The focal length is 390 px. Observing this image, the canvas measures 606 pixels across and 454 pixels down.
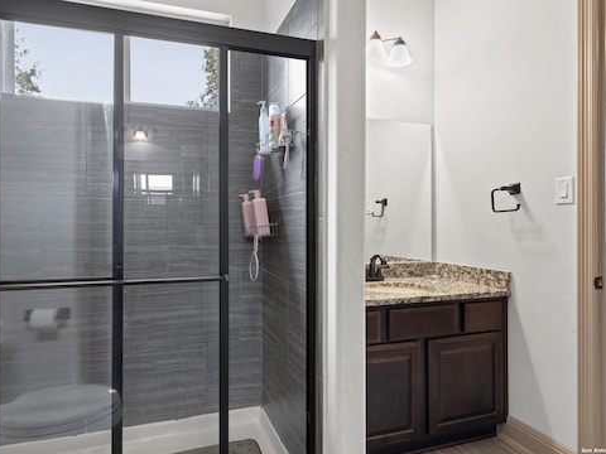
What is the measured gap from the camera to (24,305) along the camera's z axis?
166 centimetres

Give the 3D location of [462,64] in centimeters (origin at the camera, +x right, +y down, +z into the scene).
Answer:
(102, -105, 263)

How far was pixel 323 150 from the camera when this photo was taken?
1624 mm

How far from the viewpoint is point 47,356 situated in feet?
5.84

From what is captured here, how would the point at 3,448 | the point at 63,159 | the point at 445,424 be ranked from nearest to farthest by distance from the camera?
1. the point at 3,448
2. the point at 63,159
3. the point at 445,424

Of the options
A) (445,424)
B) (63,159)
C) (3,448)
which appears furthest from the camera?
(445,424)

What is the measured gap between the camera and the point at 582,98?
189cm

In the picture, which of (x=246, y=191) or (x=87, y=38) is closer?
(x=87, y=38)

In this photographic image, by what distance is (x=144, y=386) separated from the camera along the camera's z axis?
1975mm

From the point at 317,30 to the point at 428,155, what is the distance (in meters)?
1.49

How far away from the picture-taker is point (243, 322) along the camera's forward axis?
2.35 metres

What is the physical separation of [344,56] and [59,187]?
142 centimetres

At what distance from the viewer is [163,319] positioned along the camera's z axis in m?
2.04

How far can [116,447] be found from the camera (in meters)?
1.69

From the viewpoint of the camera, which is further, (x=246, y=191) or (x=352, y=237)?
(x=246, y=191)

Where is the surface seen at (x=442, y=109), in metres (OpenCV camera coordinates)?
(0.95, -0.81, 2.79)

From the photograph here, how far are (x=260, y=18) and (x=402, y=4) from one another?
3.26ft

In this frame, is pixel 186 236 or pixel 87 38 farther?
pixel 186 236

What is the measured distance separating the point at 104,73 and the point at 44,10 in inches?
15.9

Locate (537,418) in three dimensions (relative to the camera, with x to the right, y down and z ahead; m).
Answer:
(1.19, 0.98, 2.12)

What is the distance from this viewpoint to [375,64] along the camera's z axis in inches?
105

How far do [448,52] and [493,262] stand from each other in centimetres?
144

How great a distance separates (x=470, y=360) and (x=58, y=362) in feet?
6.96
